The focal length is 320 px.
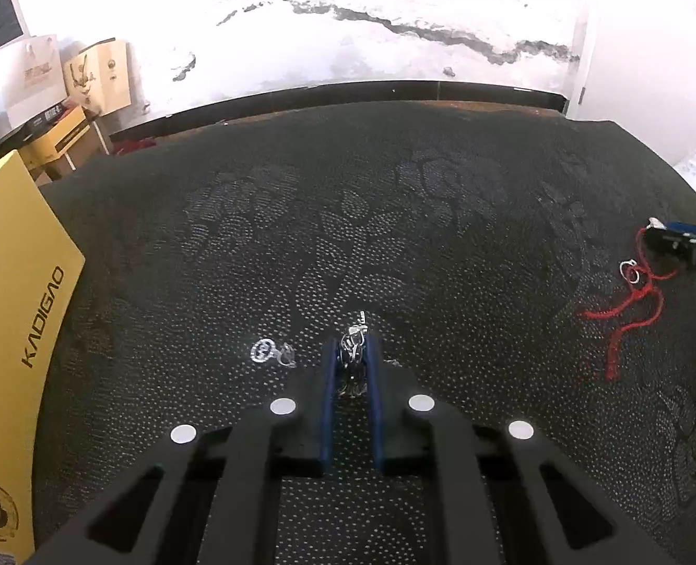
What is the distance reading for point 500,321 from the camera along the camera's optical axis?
6.04 inches

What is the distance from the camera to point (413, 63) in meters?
1.20

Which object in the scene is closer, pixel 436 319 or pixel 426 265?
pixel 436 319

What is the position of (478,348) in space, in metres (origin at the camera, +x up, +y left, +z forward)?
(-0.033, -0.064, 0.145)

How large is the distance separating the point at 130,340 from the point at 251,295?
80 mm

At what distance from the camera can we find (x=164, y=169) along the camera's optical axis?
26.0 centimetres

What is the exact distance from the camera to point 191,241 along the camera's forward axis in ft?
0.65

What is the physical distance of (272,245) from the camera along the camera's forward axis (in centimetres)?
19.1

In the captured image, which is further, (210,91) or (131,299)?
(210,91)

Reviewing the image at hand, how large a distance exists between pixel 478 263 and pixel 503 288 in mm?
22

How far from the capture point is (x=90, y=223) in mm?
220

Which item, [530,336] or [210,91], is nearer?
[530,336]

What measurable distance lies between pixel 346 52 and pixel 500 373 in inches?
57.16

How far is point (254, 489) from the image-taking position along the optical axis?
0.05 metres

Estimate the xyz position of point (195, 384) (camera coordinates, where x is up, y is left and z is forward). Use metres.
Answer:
(-0.051, 0.074, 0.139)

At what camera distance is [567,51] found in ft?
3.54

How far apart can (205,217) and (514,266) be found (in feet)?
0.69
